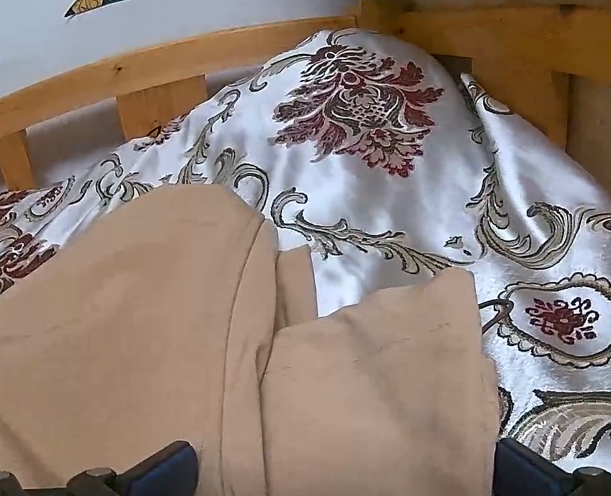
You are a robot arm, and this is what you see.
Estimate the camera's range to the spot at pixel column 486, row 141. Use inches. Looks like 13.5 in.
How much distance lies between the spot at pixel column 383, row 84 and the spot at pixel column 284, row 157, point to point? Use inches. ~4.9 in
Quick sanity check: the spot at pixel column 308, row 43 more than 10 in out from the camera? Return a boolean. true
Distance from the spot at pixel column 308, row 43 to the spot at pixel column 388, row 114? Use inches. Somewhere around 6.5 in.
